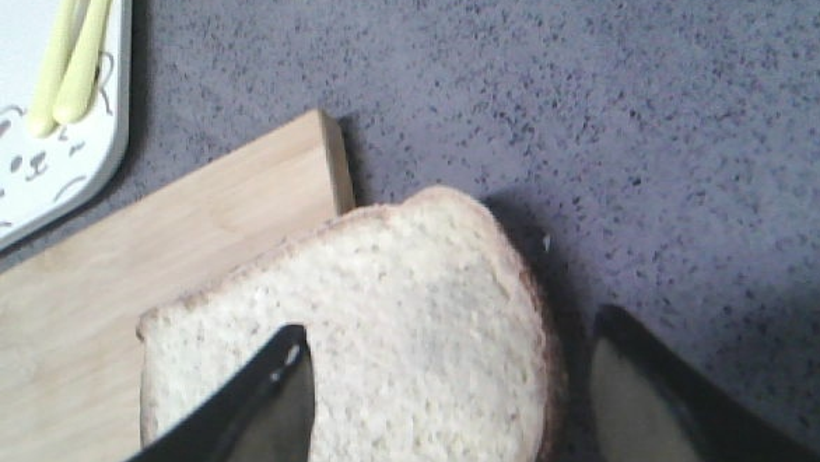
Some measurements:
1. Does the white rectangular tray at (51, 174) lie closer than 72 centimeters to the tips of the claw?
Yep.
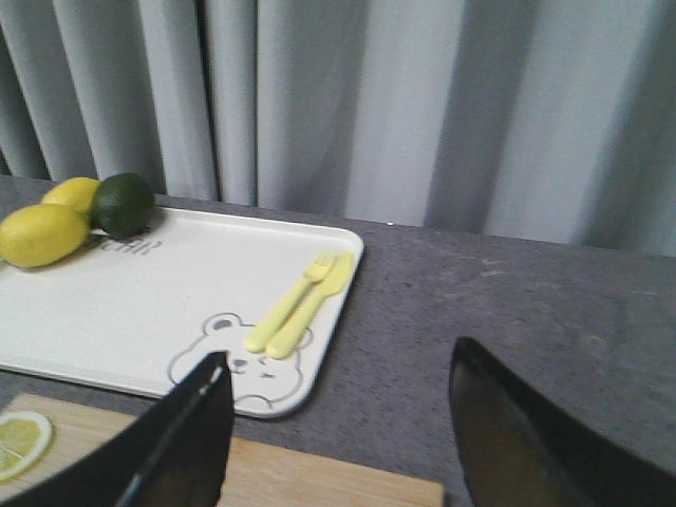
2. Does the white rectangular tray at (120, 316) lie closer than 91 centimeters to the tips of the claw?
Yep.
